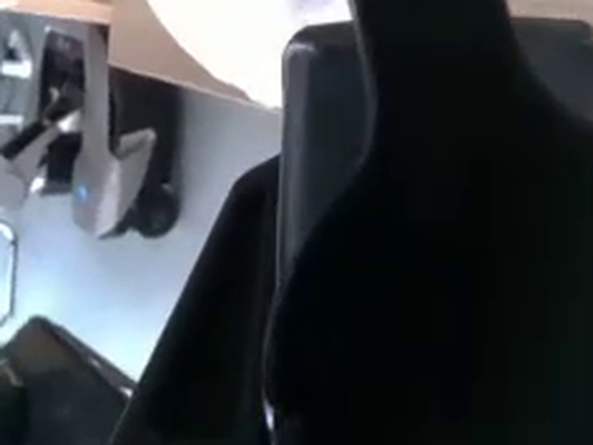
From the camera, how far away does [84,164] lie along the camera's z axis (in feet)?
6.77

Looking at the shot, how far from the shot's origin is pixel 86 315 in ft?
8.47

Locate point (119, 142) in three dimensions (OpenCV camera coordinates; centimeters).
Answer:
(-41.8, -19.2, 200.1)

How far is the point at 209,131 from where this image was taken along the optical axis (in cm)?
203.4

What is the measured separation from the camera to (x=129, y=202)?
2040mm

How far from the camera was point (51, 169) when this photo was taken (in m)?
2.20

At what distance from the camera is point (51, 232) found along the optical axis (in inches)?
109.65

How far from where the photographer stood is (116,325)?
2421 millimetres

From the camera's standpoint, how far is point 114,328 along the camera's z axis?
7.989 feet

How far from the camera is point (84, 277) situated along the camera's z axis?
260.0cm
